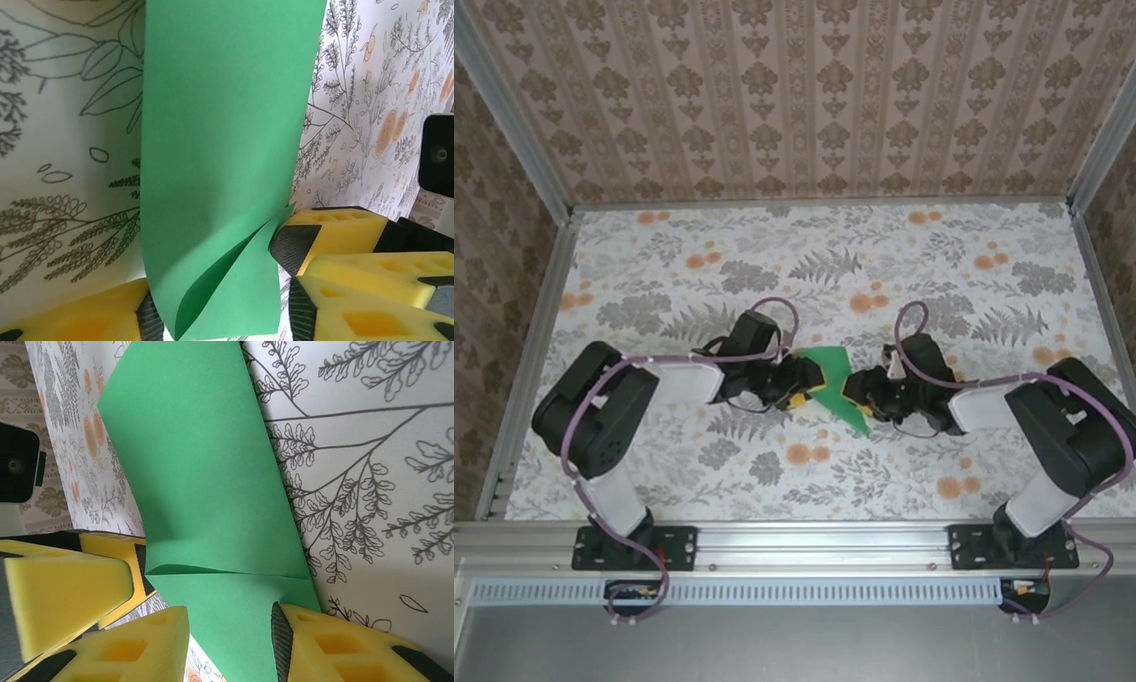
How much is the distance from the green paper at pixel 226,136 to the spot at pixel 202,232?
1.2 inches

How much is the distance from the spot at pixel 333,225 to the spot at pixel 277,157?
2.3 inches

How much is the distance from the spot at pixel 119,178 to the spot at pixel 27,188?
0.8 inches

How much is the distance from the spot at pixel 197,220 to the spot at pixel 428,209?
24.4 inches

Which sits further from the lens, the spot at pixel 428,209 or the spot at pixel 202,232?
the spot at pixel 428,209

